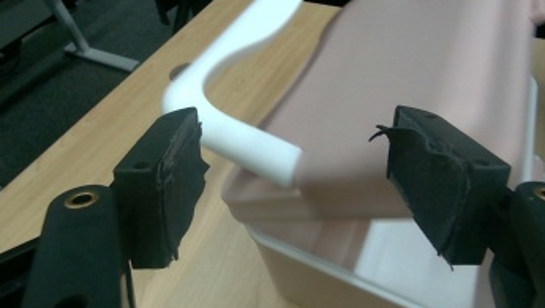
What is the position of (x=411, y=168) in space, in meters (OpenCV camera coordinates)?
(0.039, 0.004, 0.096)

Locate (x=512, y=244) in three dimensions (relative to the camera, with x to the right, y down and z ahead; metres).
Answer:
(0.048, 0.018, 0.068)

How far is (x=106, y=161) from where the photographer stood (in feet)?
1.427

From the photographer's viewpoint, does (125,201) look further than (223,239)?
No

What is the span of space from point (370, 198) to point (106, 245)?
0.320 feet

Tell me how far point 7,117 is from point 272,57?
5.094 feet

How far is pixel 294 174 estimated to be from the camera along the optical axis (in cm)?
15.4

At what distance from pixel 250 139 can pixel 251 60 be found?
398 millimetres

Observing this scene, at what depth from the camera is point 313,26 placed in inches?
22.36

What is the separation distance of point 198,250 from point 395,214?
0.851ft

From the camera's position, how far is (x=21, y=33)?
1499mm

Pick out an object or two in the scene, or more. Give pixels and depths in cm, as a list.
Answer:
- handle (212, 59): 17.7 cm

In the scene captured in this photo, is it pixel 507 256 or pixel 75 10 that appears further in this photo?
pixel 75 10

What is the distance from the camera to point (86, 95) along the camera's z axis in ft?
5.105

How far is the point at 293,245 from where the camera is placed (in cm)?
20.6

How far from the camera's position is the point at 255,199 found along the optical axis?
17.3cm

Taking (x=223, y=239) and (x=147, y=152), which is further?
(x=223, y=239)

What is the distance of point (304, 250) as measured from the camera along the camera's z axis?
206 mm
